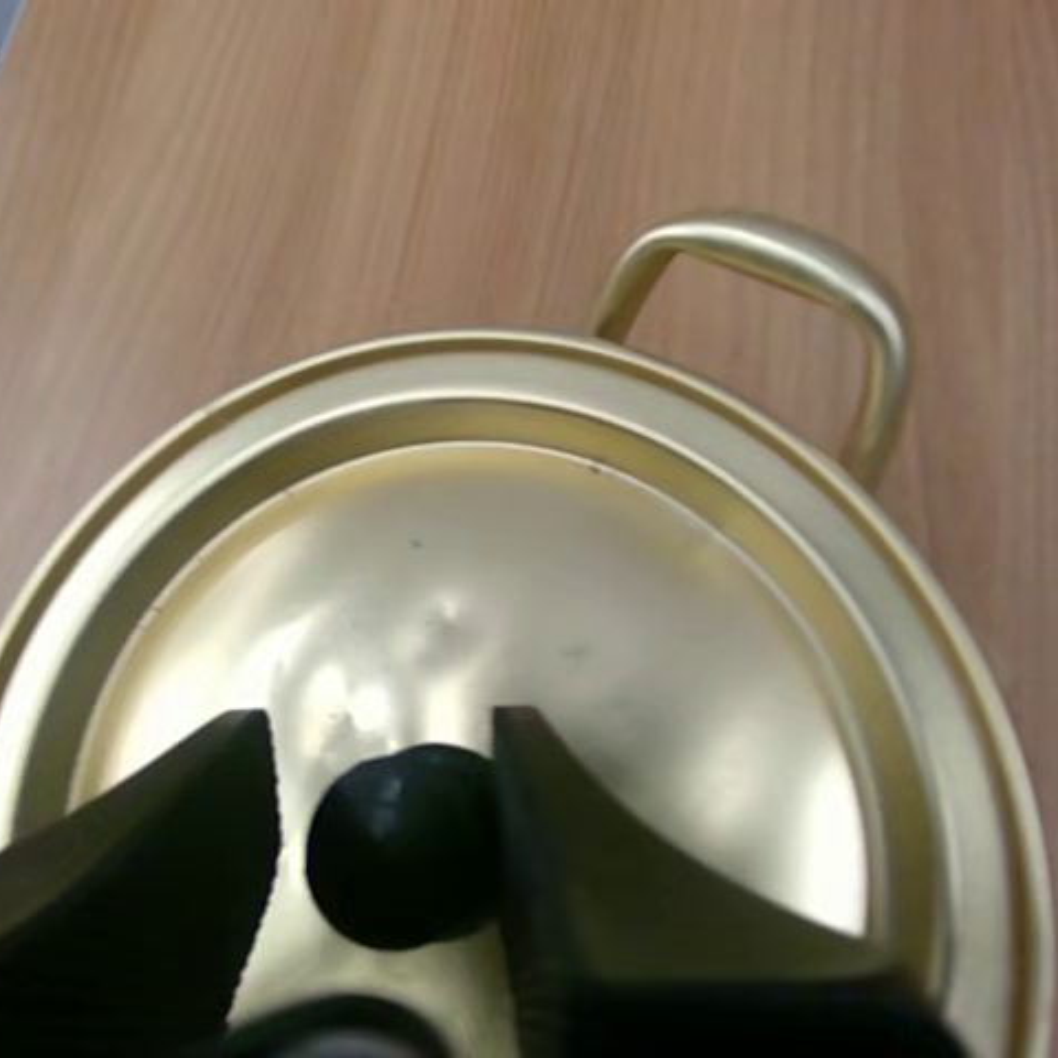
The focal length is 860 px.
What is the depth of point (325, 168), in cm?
25.6
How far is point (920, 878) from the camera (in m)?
0.116
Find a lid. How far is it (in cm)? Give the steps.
Location: (408, 534)
Edges: (1, 635), (966, 635)
Size in pixels = 966 − 1 = 965 px
Physical size ≈ 15.5 cm
Depth = focal length × physical size / size in pixels = 860 × 15.5 / 965 = 13.8 cm
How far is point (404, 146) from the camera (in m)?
0.252
